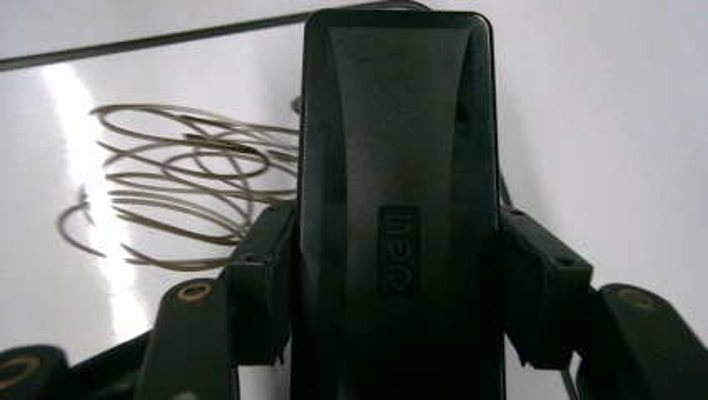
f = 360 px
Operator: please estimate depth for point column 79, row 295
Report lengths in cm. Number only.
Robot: 9.8
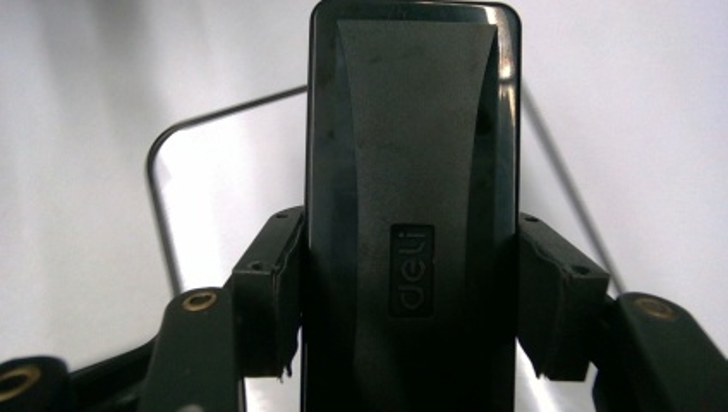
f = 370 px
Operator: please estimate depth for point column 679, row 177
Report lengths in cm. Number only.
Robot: 16.2
